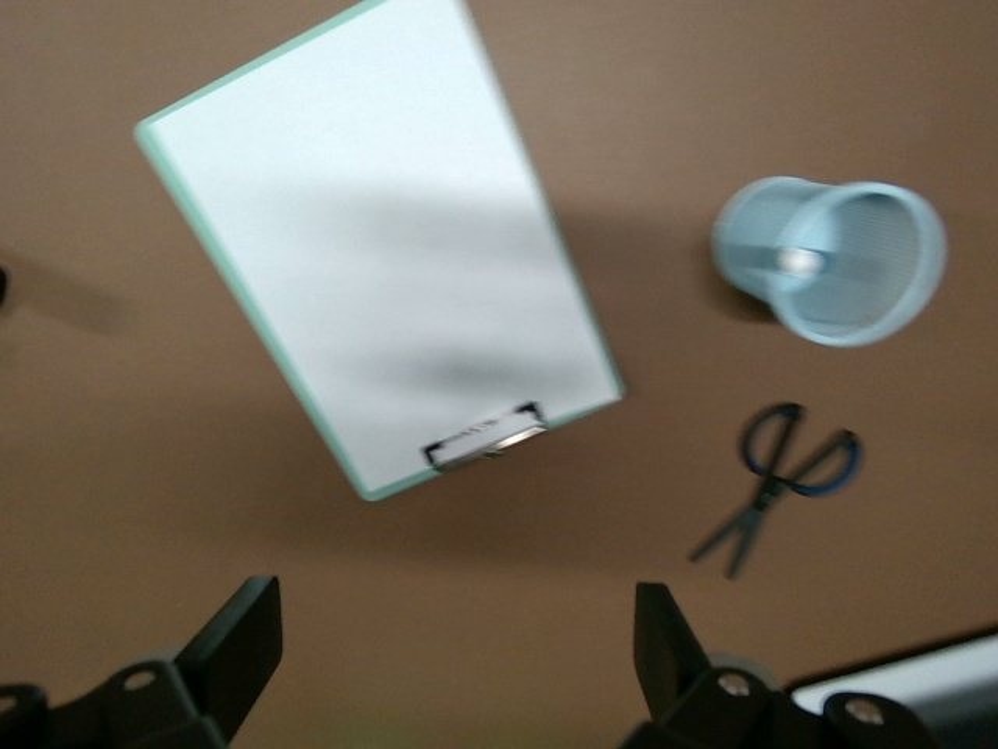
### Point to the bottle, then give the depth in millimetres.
not in frame

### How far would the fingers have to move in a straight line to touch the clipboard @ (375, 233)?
~306 millimeters

